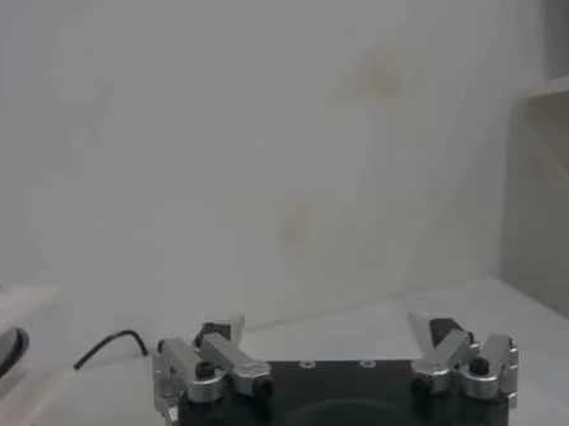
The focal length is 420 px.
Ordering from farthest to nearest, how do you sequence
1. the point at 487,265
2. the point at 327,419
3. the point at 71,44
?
1. the point at 487,265
2. the point at 71,44
3. the point at 327,419

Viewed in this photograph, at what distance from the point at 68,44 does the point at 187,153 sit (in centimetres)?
19.1

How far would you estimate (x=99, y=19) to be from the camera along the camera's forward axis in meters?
0.53

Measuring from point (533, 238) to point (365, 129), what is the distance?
312 mm

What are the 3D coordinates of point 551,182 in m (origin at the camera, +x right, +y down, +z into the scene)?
(0.398, -0.046, 0.594)

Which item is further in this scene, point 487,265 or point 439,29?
point 487,265

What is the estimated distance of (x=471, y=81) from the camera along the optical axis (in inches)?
22.14

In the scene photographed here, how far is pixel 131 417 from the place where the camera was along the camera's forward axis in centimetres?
45.6

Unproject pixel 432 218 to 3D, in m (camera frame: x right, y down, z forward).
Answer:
(0.217, 0.008, 0.597)

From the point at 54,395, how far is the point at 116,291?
33.1 centimetres

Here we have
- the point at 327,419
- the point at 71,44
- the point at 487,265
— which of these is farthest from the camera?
the point at 487,265

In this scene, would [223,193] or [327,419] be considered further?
[223,193]

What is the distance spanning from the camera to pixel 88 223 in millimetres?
574

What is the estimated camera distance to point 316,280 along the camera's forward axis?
606 mm

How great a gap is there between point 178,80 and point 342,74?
0.21m

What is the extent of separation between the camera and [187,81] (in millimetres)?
546

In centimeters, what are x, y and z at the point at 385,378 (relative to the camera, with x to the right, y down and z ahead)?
(3.9, 6.3, 15.4)

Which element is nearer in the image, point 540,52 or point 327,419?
point 327,419

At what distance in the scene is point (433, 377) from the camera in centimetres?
14.4

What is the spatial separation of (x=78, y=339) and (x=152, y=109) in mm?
343

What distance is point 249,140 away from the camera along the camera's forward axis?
0.56 m

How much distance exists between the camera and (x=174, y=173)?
56.7cm

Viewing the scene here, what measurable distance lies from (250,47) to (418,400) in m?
0.50
